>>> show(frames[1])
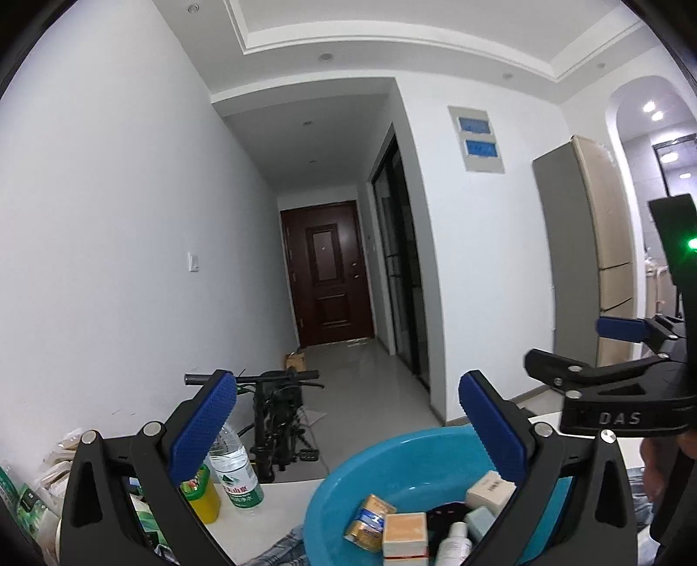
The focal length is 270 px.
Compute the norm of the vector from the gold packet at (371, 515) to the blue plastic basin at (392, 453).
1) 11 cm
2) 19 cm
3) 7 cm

1

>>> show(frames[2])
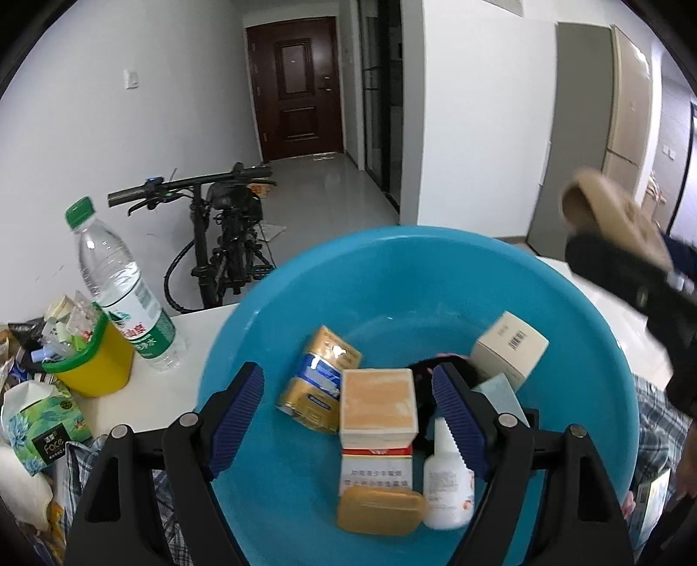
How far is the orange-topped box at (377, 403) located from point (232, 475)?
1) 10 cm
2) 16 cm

1

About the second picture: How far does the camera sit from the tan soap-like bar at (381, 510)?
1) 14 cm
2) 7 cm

1

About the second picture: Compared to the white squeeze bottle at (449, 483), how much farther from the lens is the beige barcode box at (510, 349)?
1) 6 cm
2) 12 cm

1

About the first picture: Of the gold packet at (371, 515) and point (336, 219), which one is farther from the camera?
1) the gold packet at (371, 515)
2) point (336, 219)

2

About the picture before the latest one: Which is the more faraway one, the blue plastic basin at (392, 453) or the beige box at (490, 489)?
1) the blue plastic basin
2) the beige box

1

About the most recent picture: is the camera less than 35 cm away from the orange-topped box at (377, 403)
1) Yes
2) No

1

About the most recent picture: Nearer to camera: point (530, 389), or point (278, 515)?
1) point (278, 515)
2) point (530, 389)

1

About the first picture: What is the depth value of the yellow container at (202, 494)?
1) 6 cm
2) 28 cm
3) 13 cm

2

